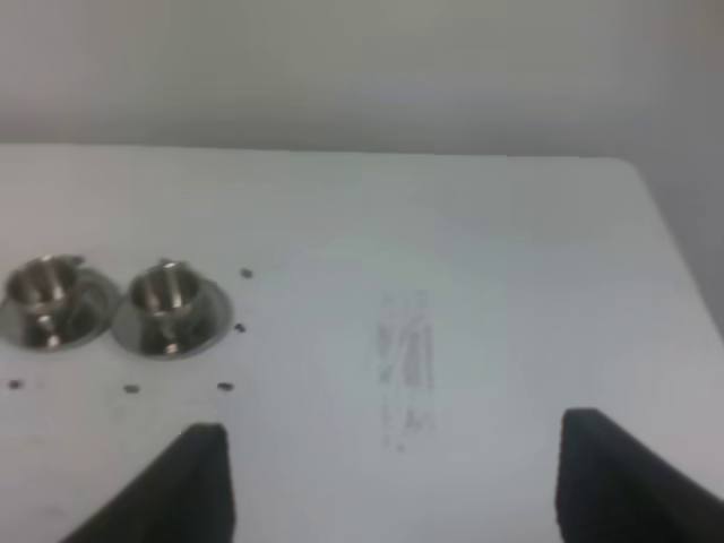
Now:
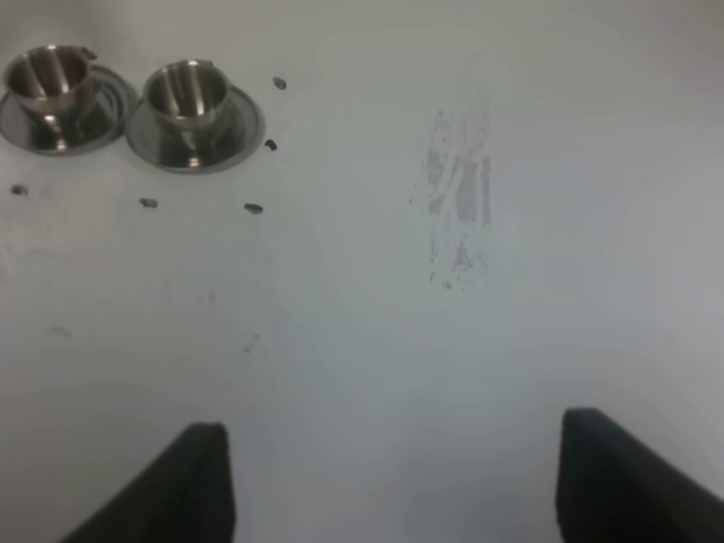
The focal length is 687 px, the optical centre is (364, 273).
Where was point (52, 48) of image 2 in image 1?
[47, 258]
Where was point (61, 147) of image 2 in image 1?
[53, 343]
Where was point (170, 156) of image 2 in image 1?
[150, 345]
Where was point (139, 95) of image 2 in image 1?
[123, 293]
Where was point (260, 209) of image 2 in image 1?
[231, 387]
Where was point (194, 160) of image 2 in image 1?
[172, 346]
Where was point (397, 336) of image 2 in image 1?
[356, 498]
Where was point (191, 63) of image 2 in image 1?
[169, 265]
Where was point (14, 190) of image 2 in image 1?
[11, 384]
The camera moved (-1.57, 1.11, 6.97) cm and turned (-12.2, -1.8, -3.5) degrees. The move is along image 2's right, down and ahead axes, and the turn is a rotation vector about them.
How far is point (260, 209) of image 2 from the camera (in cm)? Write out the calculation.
In image 1: (231, 387)
Lens distortion: small
Without the rotation = (231, 387) rotated by (12.2, 1.8, 3.5) degrees = (253, 232)
Disparity in y = 232 - 209 = 23 px
Pixels from centre = 232 - 273 = -41 px
Depth = (focal length * move down - pixels from centre * move ahead) / disparity = (687 * 1.11 - (-41) * 6.97) / 23 = (762.57 - (-285.77)) / 23 = 1048.34 / 23 = 45.6 cm
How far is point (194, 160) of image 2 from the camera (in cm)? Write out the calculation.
In image 1: (172, 346)
Lens distortion: small
Without the rotation = (172, 346) rotated by (12.2, 1.8, 3.5) degrees = (195, 188)
Disparity in y = 188 - 160 = 28 px
Pixels from centre = 188 - 273 = -85 px
Depth = (focal length * move down - pixels from centre * move ahead) / disparity = (687 * 1.11 - (-85) * 6.97) / 28 = (762.57 - (-592.45)) / 28 = 1355.02 / 28 = 48.4 cm
